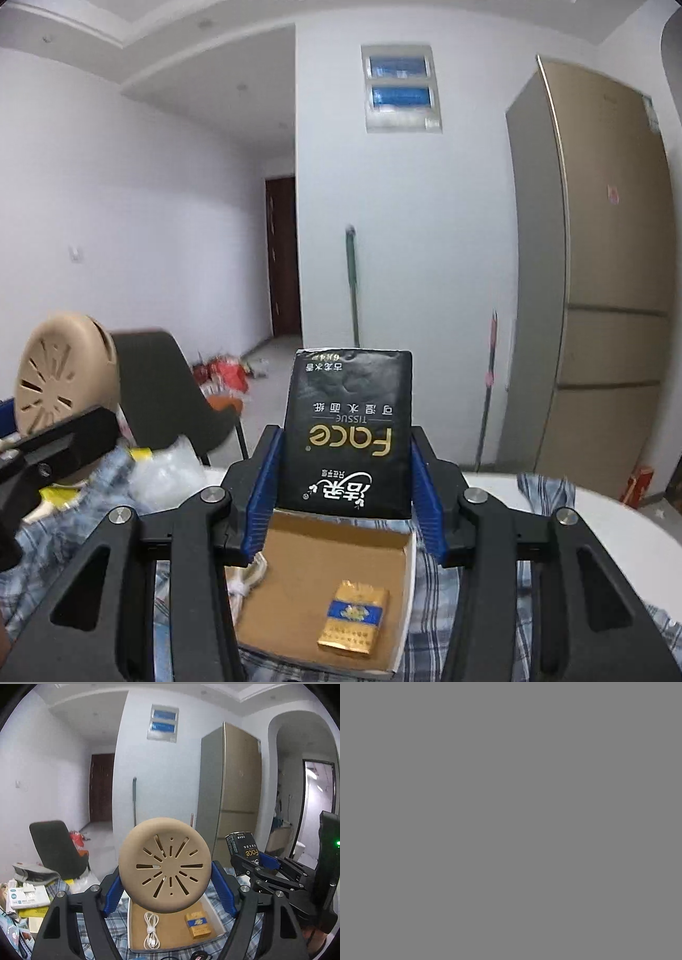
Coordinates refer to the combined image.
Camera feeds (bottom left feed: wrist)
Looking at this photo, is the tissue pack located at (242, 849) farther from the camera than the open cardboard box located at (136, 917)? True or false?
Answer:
False
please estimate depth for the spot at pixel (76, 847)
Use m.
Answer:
1.699 m
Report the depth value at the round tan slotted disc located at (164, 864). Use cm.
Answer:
9.6 cm
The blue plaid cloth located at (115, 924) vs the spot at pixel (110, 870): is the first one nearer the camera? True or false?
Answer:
True
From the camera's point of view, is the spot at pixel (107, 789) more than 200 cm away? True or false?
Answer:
True
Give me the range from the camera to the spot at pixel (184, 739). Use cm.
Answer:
121.4 cm
